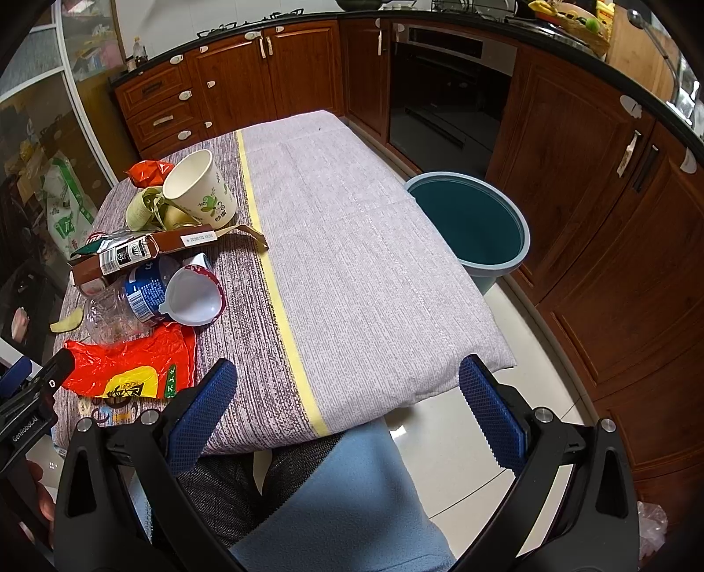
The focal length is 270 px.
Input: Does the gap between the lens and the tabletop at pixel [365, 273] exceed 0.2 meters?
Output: Yes
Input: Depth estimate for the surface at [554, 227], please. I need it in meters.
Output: 0.526 meters
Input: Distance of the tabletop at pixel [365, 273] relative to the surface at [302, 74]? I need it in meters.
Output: 1.471 meters
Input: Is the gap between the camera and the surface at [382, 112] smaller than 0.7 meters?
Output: No
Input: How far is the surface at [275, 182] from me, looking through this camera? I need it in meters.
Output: 0.371 meters
